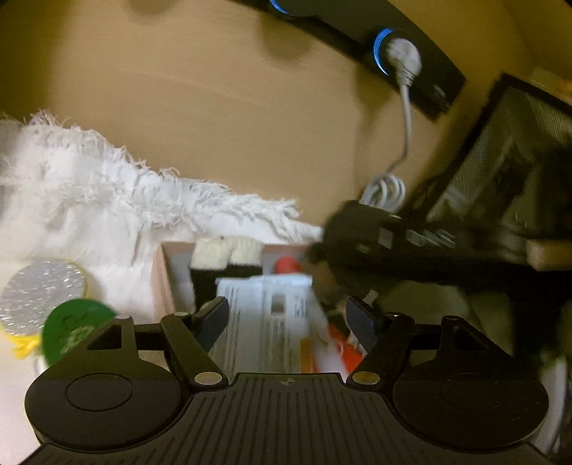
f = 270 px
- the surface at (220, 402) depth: 5.1 cm.
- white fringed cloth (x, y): (107, 186)
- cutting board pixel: Not found.
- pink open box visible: Yes.
